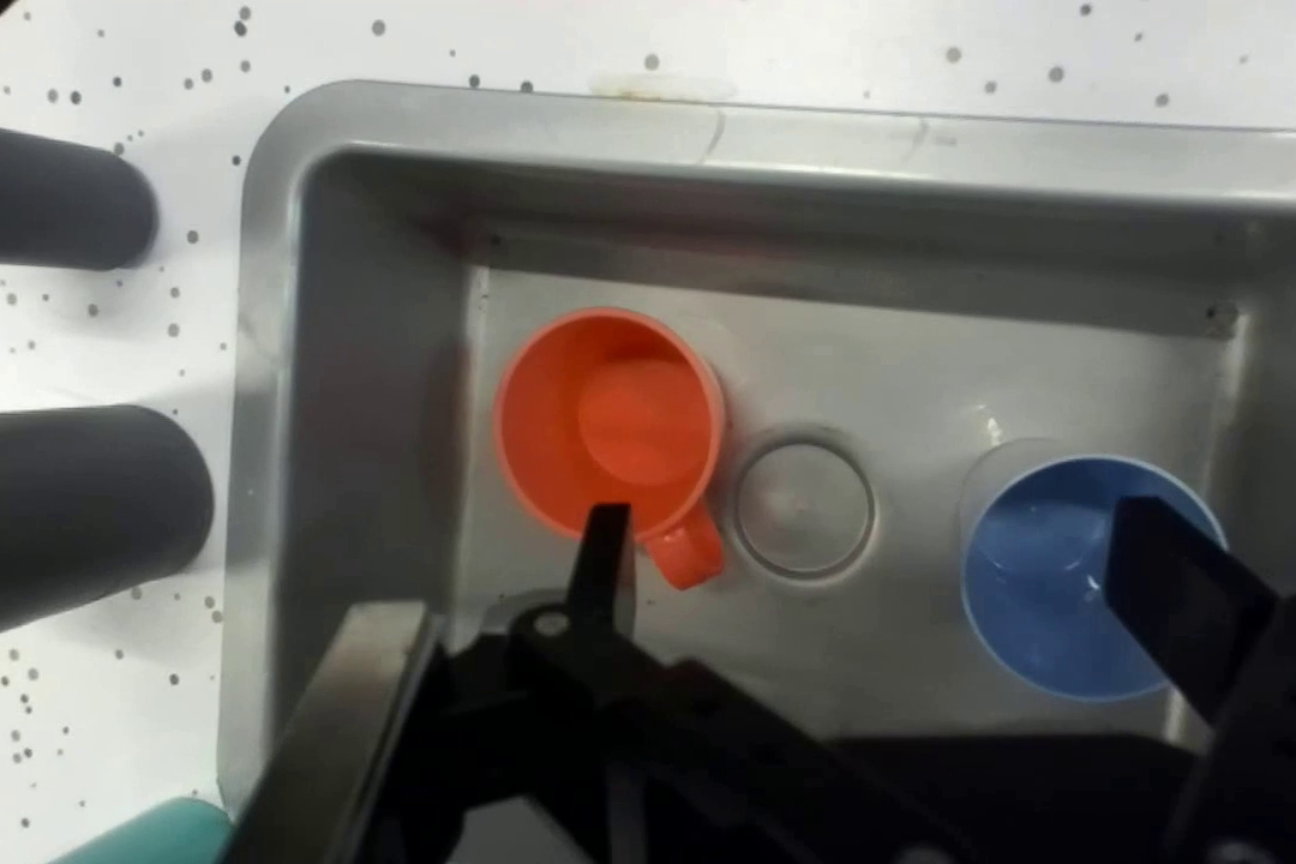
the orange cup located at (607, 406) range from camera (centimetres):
26
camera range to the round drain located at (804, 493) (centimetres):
25
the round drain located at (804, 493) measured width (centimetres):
4
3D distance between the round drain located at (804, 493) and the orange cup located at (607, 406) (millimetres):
63
